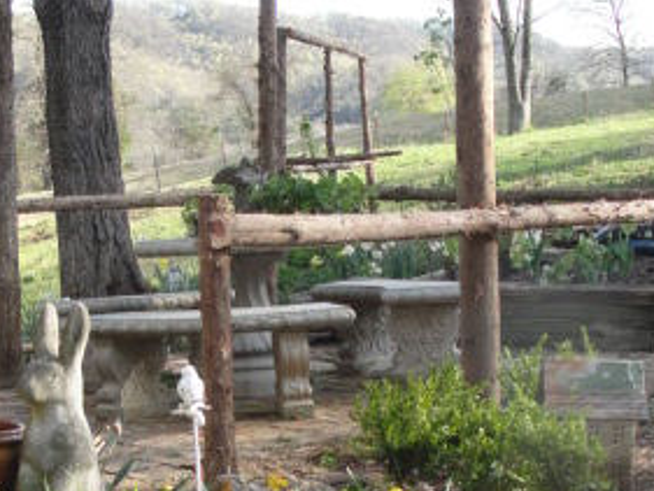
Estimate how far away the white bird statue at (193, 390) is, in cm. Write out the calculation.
Opposite edges: (187, 362), (195, 424)
Physical size ≈ 14.9 cm
Apparent size = √((195 − 187)² + (424 − 362)²) = 63 px
Focal length ≈ 1420 px
Depth = focal length × physical size ÷ apparent size = 1420 × 14.9 ÷ 63 = 335.8 cm
